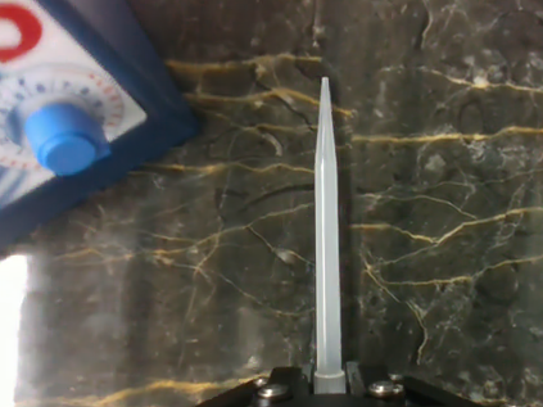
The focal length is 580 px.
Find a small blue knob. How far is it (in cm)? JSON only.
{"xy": [66, 135], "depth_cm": 18.9}
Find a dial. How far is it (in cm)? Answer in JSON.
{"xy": [50, 85], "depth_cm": 18.9}
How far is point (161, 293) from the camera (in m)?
0.271
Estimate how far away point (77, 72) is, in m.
0.190
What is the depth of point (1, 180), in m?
0.212
